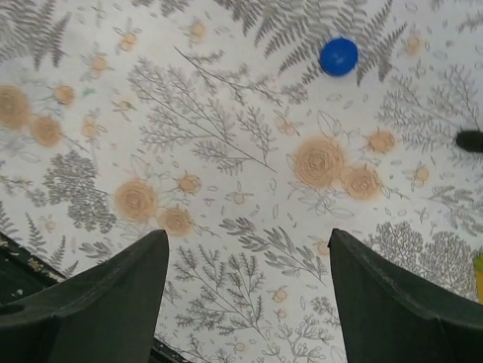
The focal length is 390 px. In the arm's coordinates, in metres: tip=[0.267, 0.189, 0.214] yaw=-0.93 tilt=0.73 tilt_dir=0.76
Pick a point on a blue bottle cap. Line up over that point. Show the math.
Blue bottle cap: at (338, 55)
Going straight down, the gripper lands at: (275, 177)
Error right in the image ≈ 0.050 m
Error up in the image ≈ 0.100 m
Image right, in the arm's axes = (cos(yaw), sin(yaw)) = (cos(-0.93), sin(-0.93)) = (0.598, -0.802)
Image up, in the arm's axes = (-sin(yaw), cos(yaw)) = (0.802, 0.598)
Move = error right * image right + error up * image up = 0.050 * (0.598, -0.802) + 0.100 * (0.802, 0.598) = (0.110, 0.020) m
Goal = tip + move = (0.267, 0.189) + (0.110, 0.020) = (0.377, 0.209) m
Length of the move = sqrt(0.110^2 + 0.020^2) = 0.112 m
Already lined up (within 0.02 m)? 0.112 >= 0.02, so no
